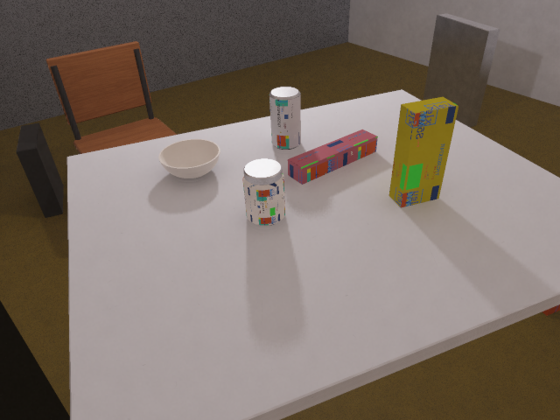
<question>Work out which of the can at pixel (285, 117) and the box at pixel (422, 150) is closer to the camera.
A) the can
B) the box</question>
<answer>B)</answer>
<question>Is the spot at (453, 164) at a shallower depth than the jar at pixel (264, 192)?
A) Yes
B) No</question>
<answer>B)</answer>
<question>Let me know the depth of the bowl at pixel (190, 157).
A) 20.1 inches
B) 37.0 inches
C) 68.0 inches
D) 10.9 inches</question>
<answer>B)</answer>
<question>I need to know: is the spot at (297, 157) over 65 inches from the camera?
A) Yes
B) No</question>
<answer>B)</answer>
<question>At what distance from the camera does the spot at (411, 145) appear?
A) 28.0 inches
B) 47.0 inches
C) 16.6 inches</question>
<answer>A)</answer>
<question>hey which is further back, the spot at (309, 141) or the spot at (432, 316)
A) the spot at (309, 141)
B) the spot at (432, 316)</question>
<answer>A)</answer>
